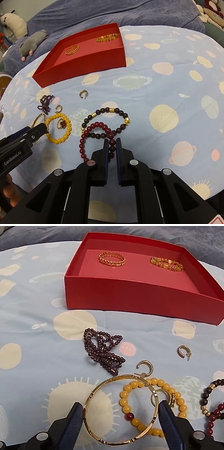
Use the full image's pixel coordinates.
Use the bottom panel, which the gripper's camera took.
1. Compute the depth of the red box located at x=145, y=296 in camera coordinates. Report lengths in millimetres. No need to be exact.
196
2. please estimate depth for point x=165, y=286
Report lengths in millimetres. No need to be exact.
183
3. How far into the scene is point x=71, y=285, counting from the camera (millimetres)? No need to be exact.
182
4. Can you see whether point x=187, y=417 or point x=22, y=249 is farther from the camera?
point x=22, y=249
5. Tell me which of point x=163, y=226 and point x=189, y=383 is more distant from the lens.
point x=163, y=226
